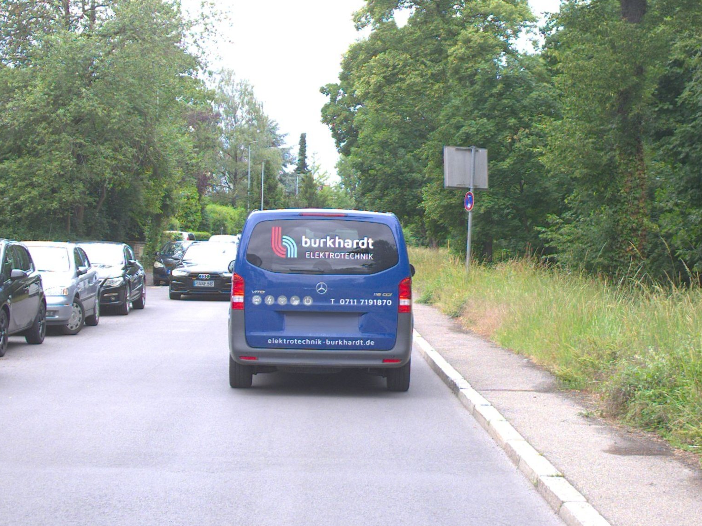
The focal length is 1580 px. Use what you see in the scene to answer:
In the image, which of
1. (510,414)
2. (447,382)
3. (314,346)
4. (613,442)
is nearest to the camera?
(613,442)

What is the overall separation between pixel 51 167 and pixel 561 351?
107ft

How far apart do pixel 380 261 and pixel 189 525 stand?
688 cm

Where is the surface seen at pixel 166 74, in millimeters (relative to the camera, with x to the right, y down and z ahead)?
(-6386, -6491, 54865)

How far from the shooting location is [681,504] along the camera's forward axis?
908cm

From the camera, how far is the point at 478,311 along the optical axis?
2816cm

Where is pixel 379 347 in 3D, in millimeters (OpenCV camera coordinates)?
(269, 799, 15089)

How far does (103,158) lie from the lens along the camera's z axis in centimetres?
4990

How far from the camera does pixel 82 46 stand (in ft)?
160

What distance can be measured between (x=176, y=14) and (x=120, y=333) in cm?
2800

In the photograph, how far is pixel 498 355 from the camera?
20.9 metres

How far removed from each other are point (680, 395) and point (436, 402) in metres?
3.62

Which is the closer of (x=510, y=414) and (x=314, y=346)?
(x=510, y=414)

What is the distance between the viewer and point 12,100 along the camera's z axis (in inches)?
2055

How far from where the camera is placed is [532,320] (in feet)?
74.4

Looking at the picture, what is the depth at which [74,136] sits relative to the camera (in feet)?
161

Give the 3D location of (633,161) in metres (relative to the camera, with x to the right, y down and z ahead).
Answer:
(5.06, -1.80, 28.38)

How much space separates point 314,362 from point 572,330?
16.8 feet

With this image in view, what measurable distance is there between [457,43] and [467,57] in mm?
1727

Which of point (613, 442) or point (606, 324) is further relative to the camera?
point (606, 324)

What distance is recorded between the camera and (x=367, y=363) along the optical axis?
15.0 metres

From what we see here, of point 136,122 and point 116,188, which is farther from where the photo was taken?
point 116,188

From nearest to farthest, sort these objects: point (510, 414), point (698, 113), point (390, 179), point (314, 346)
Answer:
point (510, 414)
point (314, 346)
point (698, 113)
point (390, 179)
